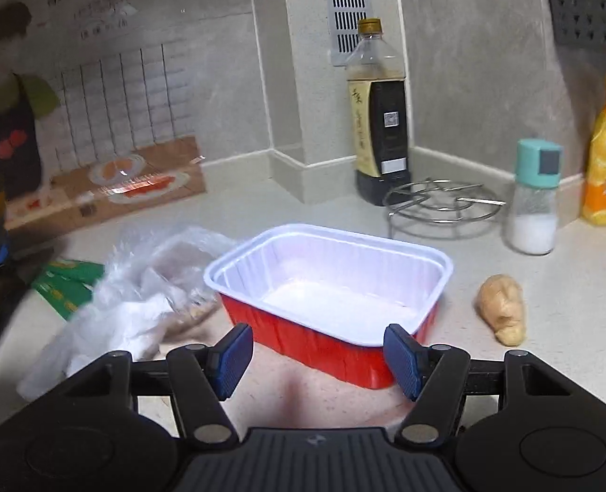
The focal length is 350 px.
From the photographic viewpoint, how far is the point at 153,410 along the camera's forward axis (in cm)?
20.8

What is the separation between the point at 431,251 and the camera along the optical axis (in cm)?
24.8

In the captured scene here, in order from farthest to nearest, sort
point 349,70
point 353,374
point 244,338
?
point 349,70
point 353,374
point 244,338

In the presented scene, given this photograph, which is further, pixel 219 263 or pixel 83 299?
pixel 83 299

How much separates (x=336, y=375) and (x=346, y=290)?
0.341 ft

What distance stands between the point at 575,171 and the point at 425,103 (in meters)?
0.255

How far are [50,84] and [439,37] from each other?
677mm

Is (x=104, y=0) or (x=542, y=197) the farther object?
(x=104, y=0)

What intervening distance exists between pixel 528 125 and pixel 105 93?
680 millimetres

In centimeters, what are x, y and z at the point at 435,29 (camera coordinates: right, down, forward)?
(19.0, -31.9, 41.8)

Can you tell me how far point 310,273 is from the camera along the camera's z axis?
0.325 metres

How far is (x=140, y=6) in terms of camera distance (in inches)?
19.29

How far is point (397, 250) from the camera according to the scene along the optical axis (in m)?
0.268

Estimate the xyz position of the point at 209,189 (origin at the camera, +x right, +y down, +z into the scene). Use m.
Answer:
(-0.183, -0.110, 0.667)

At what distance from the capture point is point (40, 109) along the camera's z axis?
1.618ft

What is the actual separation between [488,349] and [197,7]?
27.27 inches

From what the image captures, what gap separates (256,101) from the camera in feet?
2.114

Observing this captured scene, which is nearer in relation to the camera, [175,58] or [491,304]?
[491,304]

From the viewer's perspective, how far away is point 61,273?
1.313 feet

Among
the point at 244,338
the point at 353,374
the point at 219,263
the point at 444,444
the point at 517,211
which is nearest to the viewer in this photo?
the point at 444,444

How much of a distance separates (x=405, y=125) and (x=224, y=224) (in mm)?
293

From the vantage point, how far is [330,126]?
511 mm

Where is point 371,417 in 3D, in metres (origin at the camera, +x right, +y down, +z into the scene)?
(0.040, 0.102, 0.189)
